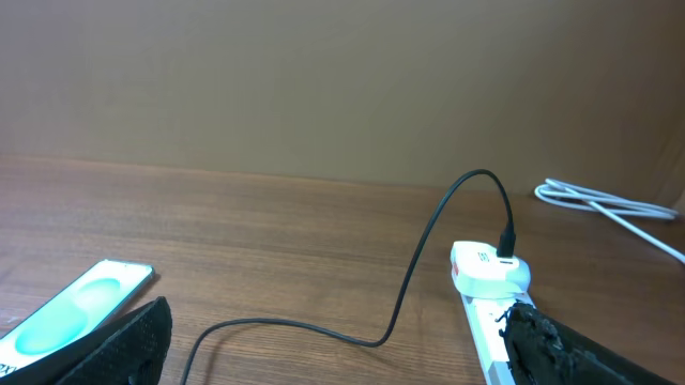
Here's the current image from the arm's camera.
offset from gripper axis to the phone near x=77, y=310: left: 9.7 inches, down: 6.4 inches
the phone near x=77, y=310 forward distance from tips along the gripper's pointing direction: 6.8 inches
